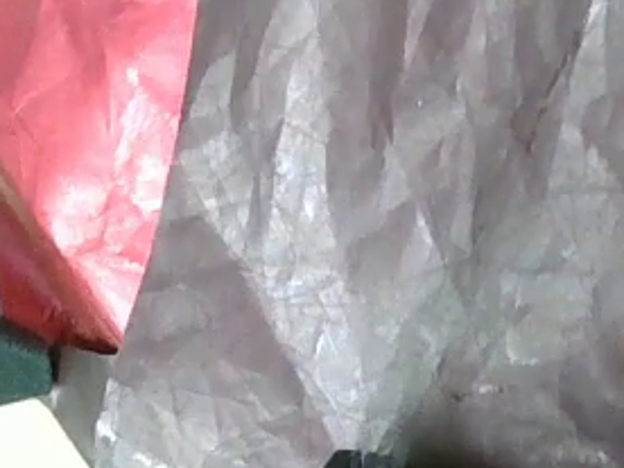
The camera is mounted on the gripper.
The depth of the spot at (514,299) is 0.129 m.
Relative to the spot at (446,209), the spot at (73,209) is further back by 0.049 m.
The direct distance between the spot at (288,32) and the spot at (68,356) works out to 0.089 m.
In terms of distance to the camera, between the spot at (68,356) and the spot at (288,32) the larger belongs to the spot at (68,356).
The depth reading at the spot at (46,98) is 0.191 m.
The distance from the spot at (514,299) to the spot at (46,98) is 0.104 m.
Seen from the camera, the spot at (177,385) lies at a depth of 0.168 m.
